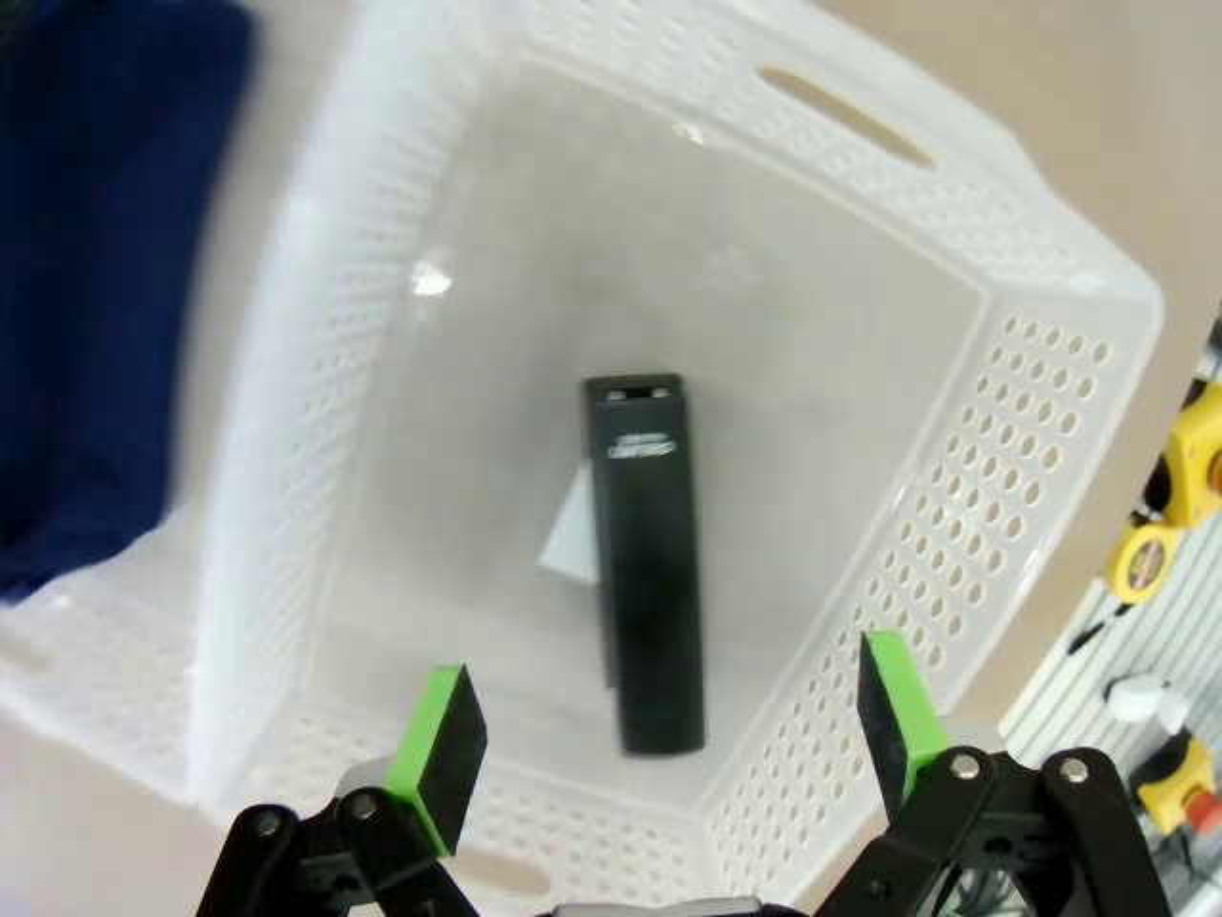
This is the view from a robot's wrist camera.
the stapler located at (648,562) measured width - 3 cm.
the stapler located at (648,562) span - 12 cm.
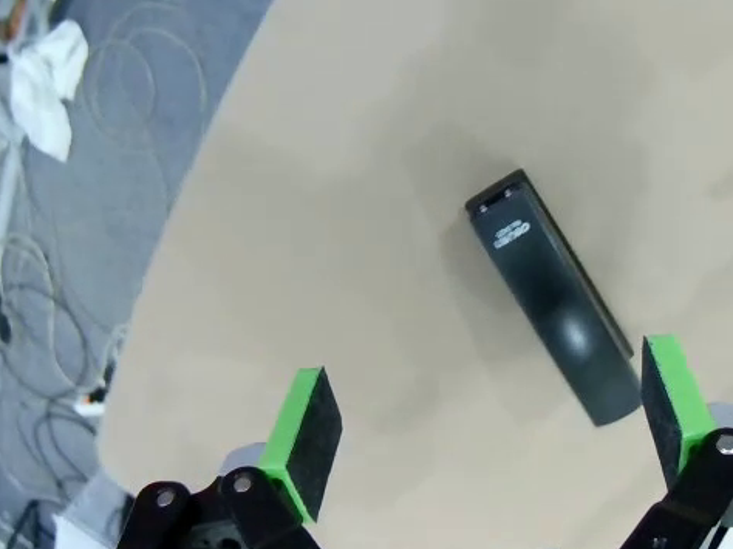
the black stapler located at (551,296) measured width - 3 cm.
